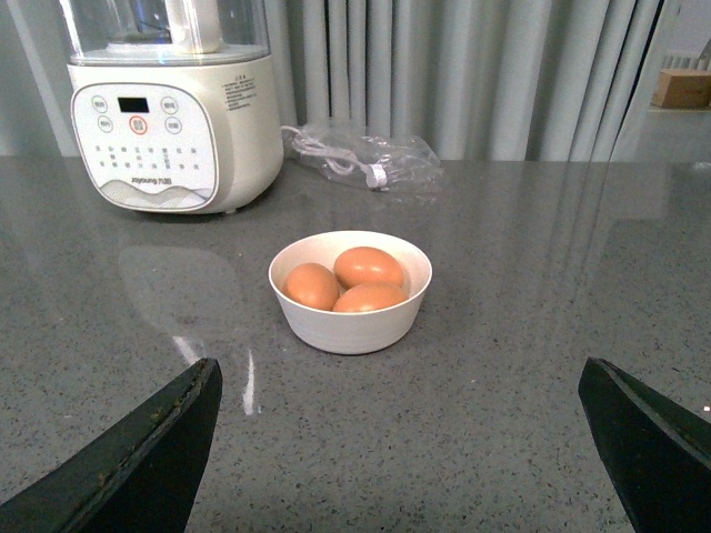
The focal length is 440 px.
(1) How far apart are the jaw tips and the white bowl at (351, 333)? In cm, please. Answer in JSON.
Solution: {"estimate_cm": 19.4}
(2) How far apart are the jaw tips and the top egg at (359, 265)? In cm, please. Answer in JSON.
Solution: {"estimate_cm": 24.9}
